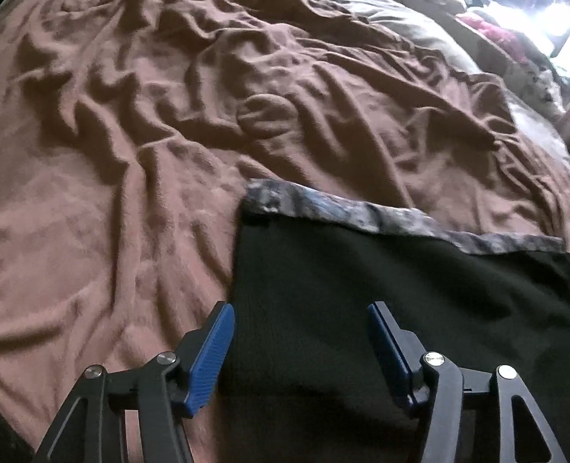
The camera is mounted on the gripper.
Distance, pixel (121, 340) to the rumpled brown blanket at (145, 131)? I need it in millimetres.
Just about 164 mm.
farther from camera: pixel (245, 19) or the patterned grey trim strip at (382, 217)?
That's pixel (245, 19).
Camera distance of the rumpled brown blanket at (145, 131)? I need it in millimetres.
That's 191 mm.
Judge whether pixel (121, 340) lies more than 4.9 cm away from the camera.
yes
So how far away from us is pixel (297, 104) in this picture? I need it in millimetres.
226 mm from the camera.
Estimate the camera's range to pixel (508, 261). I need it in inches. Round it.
Depth: 8 in.
